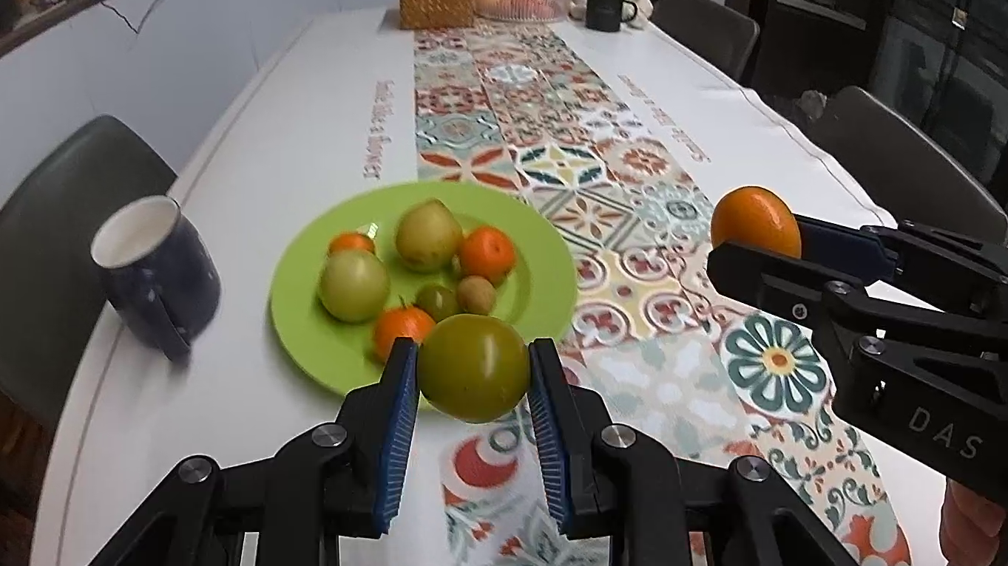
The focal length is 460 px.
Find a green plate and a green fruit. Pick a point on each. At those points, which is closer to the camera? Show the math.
Green plate: at (537, 295), depth ≈ 31.1 cm
Green fruit: at (471, 362), depth ≈ 10.5 cm
Comparison: 10.5 < 31.1
Answer: green fruit
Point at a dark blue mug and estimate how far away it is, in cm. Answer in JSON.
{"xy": [154, 265], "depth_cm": 24.5}
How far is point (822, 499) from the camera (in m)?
0.185
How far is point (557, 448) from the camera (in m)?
0.080
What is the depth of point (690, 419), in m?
0.246
